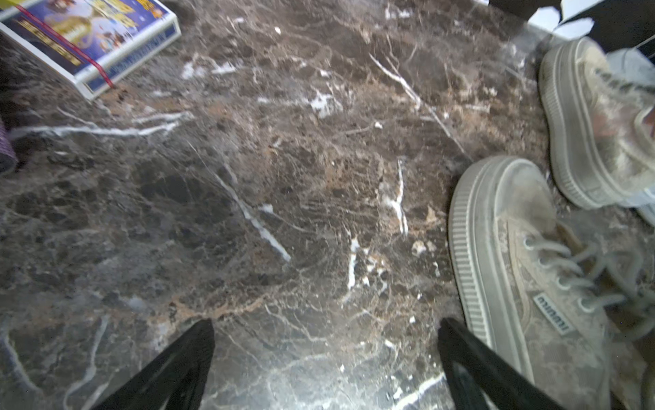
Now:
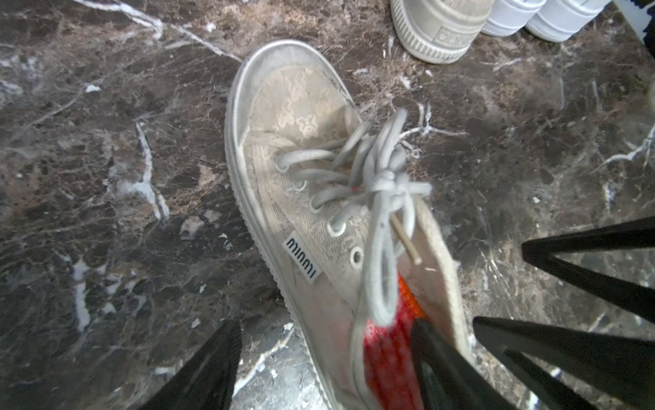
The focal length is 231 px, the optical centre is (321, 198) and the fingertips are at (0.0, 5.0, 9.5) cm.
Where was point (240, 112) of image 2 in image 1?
[502, 197]
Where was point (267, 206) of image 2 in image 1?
[514, 266]
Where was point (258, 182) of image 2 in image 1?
[509, 247]
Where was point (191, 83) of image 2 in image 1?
[431, 148]
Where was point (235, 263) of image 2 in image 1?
[440, 288]
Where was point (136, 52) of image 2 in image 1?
[404, 112]
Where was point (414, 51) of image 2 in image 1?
[565, 190]
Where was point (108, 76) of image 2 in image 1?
[387, 121]
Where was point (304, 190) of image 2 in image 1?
[550, 269]
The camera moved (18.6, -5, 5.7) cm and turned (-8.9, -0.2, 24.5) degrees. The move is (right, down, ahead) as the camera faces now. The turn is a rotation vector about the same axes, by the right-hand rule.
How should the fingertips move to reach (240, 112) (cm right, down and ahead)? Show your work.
Match in image 1: (502, 197)
Lens distortion: small
With the camera's turn undone = (502, 197) rotated by (8.9, 0.2, -24.5) degrees = (485, 83)
Parallax in x = 485 - 240 = 245 px
Pixels from centre = 485 - 321 = 164 px
Depth = (focal length * move right - pixels from centre * move ahead) / parallax = (231 * 18.6 - 164 * 5.7) / 245 = (4296.6 - 934.8) / 245 = 3361.8 / 245 = 13.7 cm
Right of the camera ≈ -4.8 cm
Down from the camera ≈ -4.8 cm
Offset = (right, down, depth) - fingertips = (-4.8, -4.8, 13.7) - (0.0, 5.0, 9.5) = (-4.8, -9.8, 4.2) cm
Would closing now pinch that exact spot? no
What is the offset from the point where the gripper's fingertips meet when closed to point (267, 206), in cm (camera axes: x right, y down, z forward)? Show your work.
Match in image 1: (514, 266)
Lens distortion: small
With the camera's turn undone = (514, 266) rotated by (8.9, 0.2, -24.5) degrees = (518, 145)
Parallax in x = 518 - 267 = 251 px
Pixels from centre = 518 - 321 = 197 px
Depth = (focal length * move right - pixels from centre * move ahead) / parallax = (231 * 18.6 - 197 * 5.7) / 251 = (4296.6 - 1122.9) / 251 = 3173.7 / 251 = 12.6 cm
Right of the camera = (x - centre x) * depth / focal length = (267 - 321) * 12.6 / 231 = -2.9 cm
Down from the camera = (y - centre y) * depth / focal length = (206 - 198) * 12.6 / 231 = 0.4 cm
Offset = (right, down, depth) - fingertips = (-2.9, 0.4, 12.6) - (0.0, 5.0, 9.5) = (-2.9, -4.6, 3.1) cm
Would closing now pinch that exact spot? no
